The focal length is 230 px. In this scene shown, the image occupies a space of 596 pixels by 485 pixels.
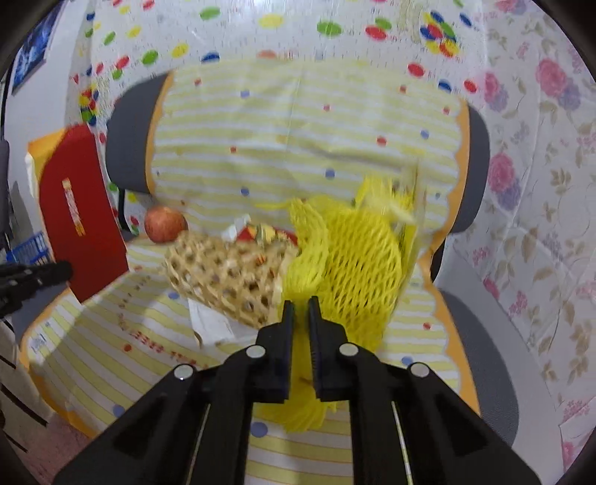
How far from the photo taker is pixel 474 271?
491 mm

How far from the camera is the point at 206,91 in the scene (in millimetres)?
297

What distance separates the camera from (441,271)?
64.4 centimetres

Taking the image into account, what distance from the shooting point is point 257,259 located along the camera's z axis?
19.6cm

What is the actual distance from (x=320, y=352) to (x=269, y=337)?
2.2cm

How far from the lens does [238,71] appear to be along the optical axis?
283 millimetres

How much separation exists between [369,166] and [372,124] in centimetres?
6.7

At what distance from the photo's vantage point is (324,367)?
70 mm

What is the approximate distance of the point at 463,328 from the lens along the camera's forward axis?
252 millimetres

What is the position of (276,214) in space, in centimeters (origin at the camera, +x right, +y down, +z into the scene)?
(-3.4, -6.0, 36.4)

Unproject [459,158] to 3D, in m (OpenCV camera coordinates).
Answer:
(0.261, -0.151, 0.280)

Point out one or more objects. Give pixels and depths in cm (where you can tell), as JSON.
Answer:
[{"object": "red panel", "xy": [79, 208]}, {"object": "yellow foam fruit net", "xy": [350, 261]}, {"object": "woven bamboo basket", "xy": [223, 276], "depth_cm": 18.9}]

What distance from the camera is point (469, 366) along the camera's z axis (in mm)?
196

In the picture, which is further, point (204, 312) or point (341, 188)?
point (341, 188)

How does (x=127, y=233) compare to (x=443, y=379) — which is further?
(x=127, y=233)

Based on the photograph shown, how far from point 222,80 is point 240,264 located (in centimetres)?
32.0

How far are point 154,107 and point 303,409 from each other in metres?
0.52
